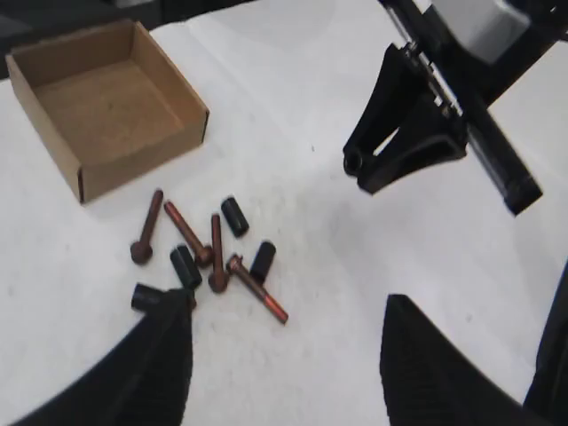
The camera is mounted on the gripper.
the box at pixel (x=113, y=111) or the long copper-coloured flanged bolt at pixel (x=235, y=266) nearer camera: long copper-coloured flanged bolt
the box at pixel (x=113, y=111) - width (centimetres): 13.8
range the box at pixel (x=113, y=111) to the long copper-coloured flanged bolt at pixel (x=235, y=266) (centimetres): 20.8
